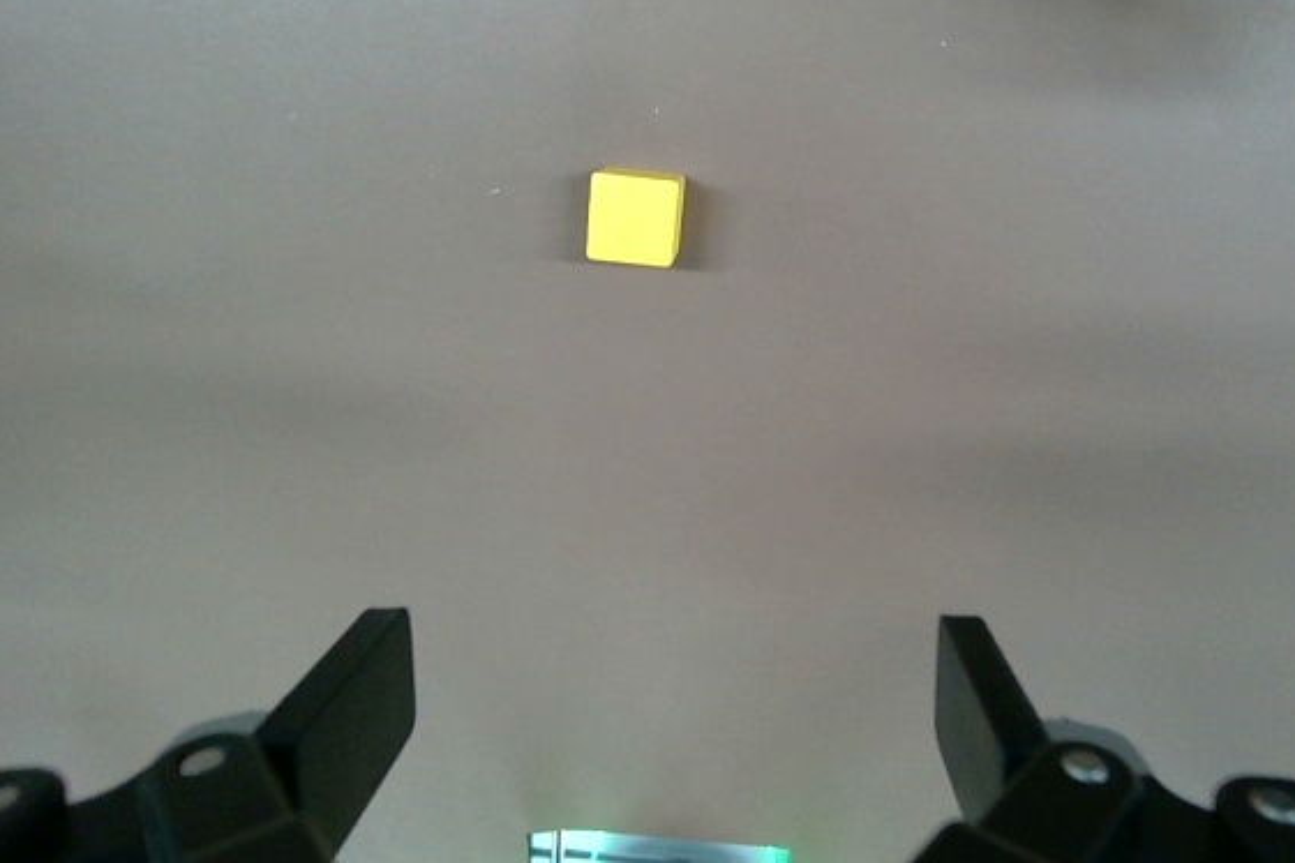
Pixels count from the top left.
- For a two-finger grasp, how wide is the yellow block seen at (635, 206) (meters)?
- Approximately 0.051 m
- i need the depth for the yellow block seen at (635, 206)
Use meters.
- Approximately 0.501 m
